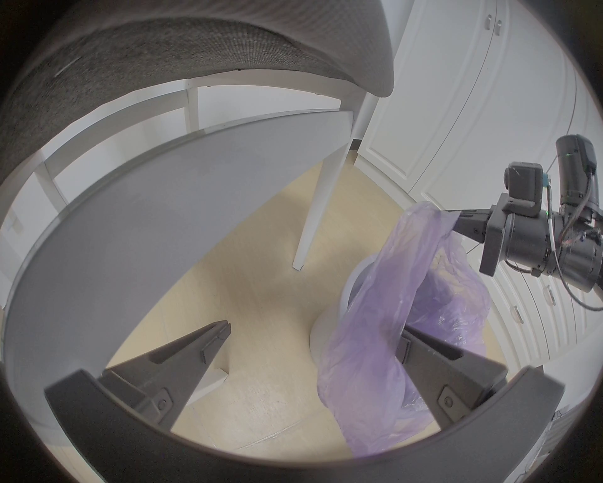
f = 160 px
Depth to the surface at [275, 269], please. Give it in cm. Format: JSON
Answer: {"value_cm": 44.6}
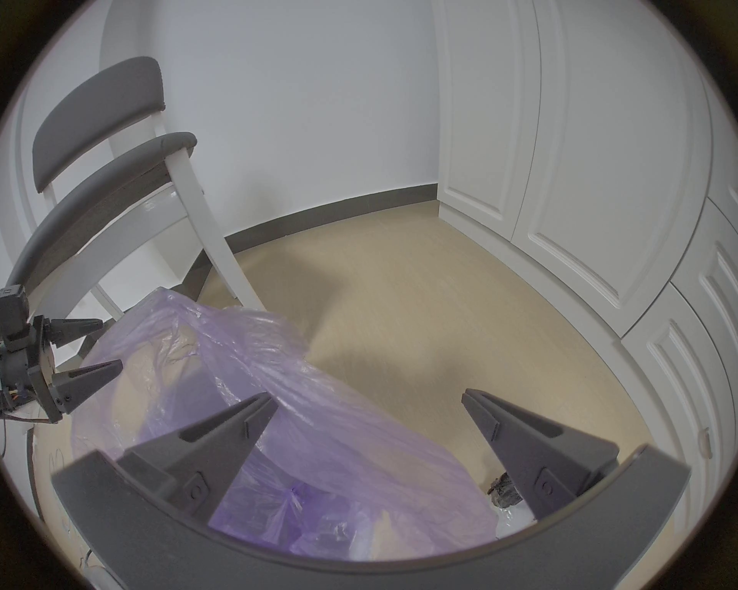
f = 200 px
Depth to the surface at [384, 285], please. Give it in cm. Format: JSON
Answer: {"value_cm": 56.6}
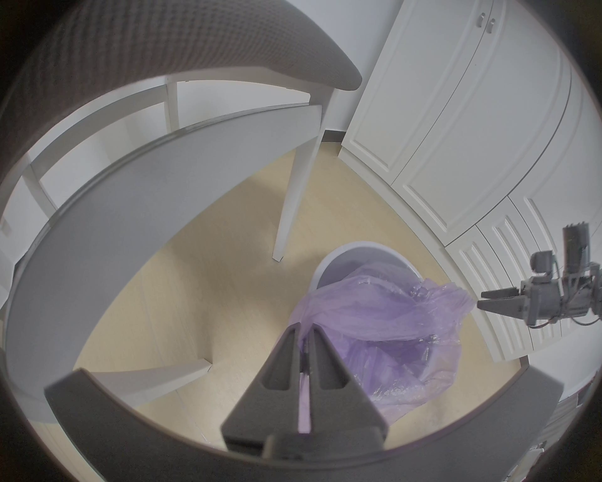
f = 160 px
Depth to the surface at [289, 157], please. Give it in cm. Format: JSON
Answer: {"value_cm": 81.2}
